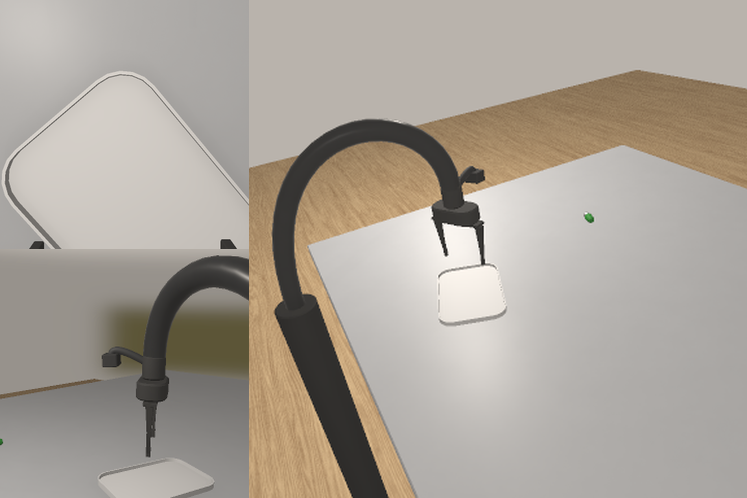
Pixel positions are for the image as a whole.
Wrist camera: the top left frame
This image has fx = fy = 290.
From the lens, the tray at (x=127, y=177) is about 22.4 centimeters away.
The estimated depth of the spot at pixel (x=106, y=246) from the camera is 22.9 centimeters.
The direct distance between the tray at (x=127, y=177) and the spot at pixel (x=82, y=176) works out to 3.5 centimeters.
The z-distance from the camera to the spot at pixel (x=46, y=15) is 21.8 centimeters.
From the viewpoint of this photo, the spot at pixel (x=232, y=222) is 22.7 centimeters away.
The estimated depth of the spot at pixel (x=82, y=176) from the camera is 22.5 centimeters.
